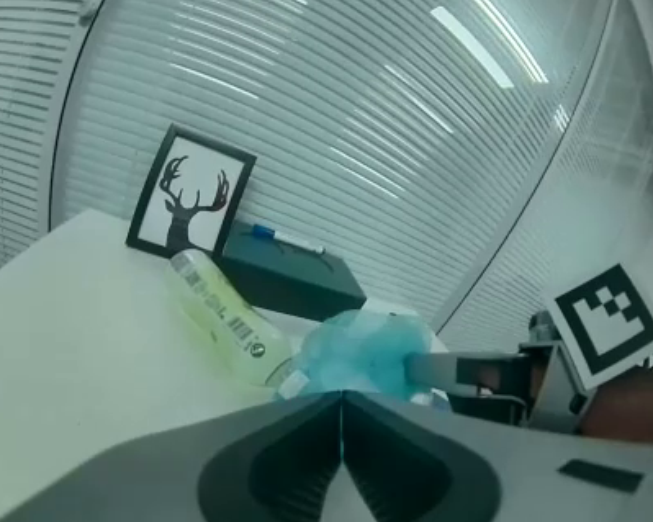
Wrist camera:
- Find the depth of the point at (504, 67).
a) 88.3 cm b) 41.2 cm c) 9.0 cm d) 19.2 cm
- b)
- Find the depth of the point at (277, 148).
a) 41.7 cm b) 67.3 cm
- a)
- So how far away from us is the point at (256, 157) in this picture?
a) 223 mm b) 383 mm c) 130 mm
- b)
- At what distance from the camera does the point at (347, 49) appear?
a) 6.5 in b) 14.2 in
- b)
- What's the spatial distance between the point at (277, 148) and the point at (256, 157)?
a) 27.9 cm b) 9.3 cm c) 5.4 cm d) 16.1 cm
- c)
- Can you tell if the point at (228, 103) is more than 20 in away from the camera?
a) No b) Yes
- a)
